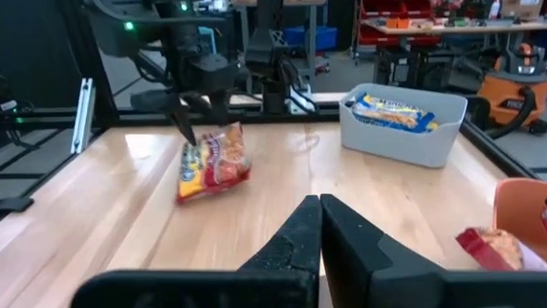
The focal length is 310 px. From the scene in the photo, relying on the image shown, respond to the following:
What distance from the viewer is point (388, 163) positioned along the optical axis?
499mm

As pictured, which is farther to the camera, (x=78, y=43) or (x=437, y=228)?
(x=78, y=43)

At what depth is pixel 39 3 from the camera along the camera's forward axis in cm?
263.3

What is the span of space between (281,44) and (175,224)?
37.9 cm

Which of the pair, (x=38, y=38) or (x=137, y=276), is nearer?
(x=137, y=276)

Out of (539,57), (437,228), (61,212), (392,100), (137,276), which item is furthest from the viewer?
(539,57)

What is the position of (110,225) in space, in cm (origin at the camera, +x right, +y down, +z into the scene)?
(-20.9, 9.2, 40.7)

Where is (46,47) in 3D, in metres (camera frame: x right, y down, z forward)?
(-1.922, -0.905, 2.704)

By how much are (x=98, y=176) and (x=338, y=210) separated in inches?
20.37

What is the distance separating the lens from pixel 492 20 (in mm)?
2702

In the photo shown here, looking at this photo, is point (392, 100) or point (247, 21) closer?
point (392, 100)

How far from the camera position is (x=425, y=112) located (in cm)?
53.6

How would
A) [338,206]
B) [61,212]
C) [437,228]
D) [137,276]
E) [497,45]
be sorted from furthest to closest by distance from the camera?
[497,45] > [61,212] > [437,228] > [338,206] > [137,276]

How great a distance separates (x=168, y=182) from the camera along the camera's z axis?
0.485m

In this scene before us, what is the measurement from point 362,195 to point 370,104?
19.9 cm

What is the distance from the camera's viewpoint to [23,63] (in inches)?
97.98

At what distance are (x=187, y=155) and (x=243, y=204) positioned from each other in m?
0.117

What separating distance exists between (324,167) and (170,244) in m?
0.253

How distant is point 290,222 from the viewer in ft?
0.267

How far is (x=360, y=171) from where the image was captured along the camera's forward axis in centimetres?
48.2

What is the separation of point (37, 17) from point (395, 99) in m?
3.148

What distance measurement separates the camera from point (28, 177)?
2188 millimetres

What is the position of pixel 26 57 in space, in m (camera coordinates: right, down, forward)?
(-1.943, -0.757, 2.519)
